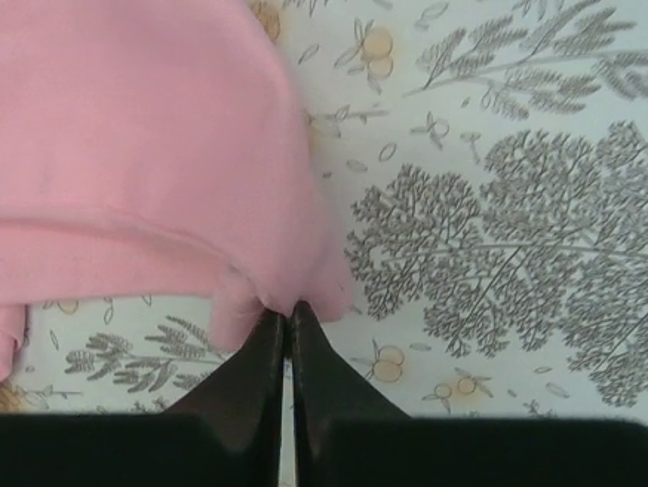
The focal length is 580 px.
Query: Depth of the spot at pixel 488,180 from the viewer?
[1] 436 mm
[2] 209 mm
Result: [2] 209 mm
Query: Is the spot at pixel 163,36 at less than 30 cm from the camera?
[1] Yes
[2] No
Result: [1] Yes
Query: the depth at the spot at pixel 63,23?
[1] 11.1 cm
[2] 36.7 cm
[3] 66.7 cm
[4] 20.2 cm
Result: [4] 20.2 cm
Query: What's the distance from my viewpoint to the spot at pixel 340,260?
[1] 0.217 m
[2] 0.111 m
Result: [1] 0.217 m
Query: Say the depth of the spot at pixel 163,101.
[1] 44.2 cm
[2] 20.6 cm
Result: [2] 20.6 cm
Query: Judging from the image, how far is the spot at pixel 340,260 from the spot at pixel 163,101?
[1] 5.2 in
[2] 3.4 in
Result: [2] 3.4 in
